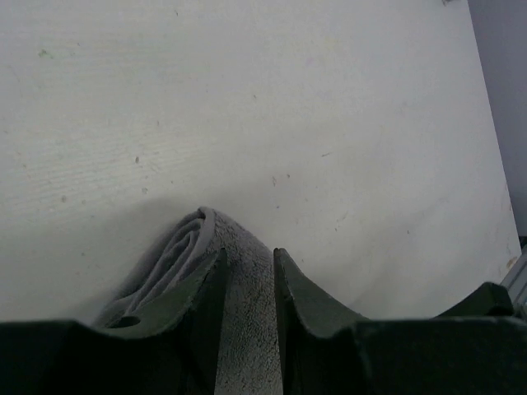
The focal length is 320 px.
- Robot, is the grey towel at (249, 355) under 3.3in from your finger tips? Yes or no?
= yes
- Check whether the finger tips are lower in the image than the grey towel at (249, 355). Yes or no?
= no
